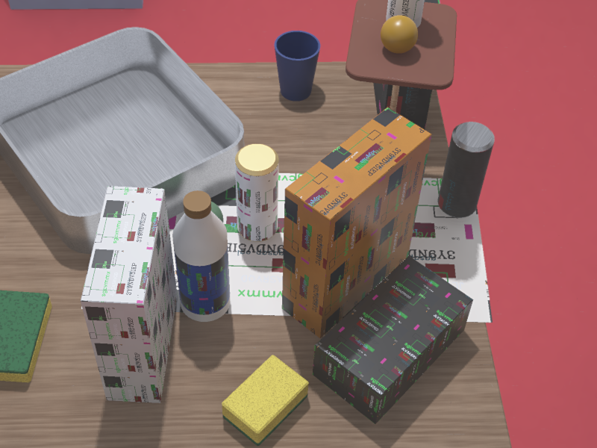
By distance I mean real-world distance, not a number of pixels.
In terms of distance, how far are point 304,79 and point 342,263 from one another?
15.73 inches

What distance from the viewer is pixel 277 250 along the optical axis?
1205 millimetres

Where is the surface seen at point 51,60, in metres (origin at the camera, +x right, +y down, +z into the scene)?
(-0.350, -0.231, 1.319)

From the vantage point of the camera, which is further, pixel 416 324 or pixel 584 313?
pixel 584 313

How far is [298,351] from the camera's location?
3.639ft

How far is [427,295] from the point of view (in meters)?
1.086

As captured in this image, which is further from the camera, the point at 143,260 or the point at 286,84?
the point at 286,84

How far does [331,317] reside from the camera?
111.1 cm

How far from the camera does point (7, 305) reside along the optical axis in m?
1.108

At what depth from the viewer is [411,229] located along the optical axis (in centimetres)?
115.7

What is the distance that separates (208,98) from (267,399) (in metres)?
0.463

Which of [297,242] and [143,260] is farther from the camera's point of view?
[297,242]

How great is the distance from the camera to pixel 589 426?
2.037 m

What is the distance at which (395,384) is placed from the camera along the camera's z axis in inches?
40.12

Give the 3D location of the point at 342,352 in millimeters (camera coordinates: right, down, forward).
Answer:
(48, 142, 1033)

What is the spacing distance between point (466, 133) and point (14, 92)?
2.077 feet

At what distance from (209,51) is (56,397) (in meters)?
1.883

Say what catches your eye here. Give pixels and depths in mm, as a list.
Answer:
- can (465,169): 1172 mm
